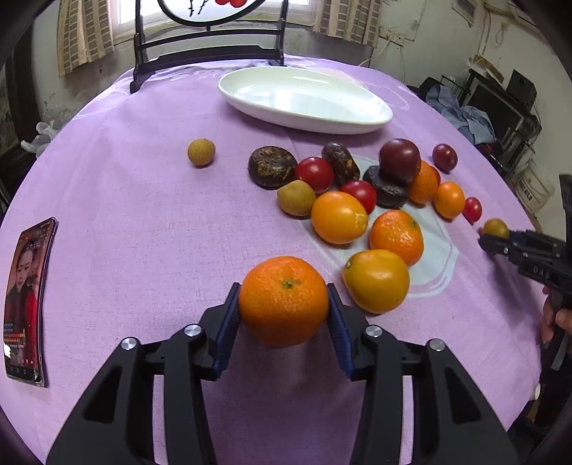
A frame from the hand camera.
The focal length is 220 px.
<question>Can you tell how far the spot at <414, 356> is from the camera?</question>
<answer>Roughly 6.3 centimetres from the viewpoint.</answer>
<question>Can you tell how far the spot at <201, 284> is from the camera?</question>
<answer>Roughly 12.5 centimetres from the viewpoint.</answer>
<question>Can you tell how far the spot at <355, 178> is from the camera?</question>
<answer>Roughly 16.9 centimetres from the viewpoint.</answer>
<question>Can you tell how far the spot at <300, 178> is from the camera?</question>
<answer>Roughly 16.6 centimetres from the viewpoint.</answer>
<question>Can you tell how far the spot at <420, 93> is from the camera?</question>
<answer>Roughly 89.0 centimetres from the viewpoint.</answer>
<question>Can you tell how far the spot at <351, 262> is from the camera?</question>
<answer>Roughly 11.9 centimetres from the viewpoint.</answer>
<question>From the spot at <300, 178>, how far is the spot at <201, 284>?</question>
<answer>The distance is about 10.6 centimetres.</answer>
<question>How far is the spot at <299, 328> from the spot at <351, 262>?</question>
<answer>My estimate is 4.9 centimetres.</answer>
